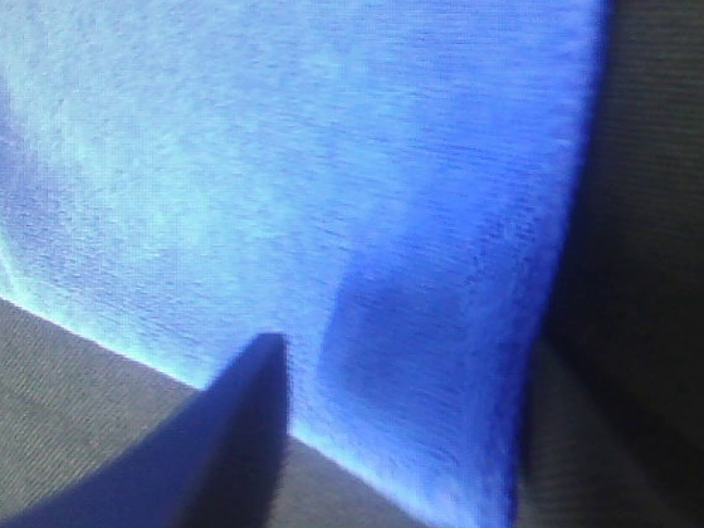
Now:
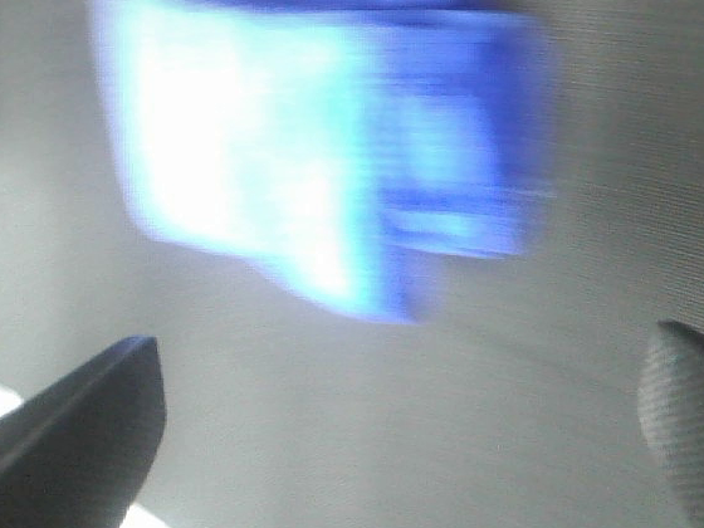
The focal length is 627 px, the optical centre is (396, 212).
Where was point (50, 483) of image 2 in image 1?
on the gripper
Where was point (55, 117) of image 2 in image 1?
out of view
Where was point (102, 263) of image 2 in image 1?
out of view
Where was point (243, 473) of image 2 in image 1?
out of view
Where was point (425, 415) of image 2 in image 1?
out of view
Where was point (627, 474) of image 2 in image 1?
out of view
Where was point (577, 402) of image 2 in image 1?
out of view
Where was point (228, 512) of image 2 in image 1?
out of view
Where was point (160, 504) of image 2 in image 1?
out of view
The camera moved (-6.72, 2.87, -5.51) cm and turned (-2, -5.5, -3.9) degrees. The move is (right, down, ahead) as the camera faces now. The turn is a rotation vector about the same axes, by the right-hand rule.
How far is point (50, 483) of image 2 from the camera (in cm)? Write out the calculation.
Match in image 1: it moves with the camera, so can't triangulate
Depth by eye ~ 8.4 cm
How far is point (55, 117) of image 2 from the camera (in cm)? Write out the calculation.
Match in image 1: out of view, so can't triangulate
Depth by eye ~ 39.6 cm
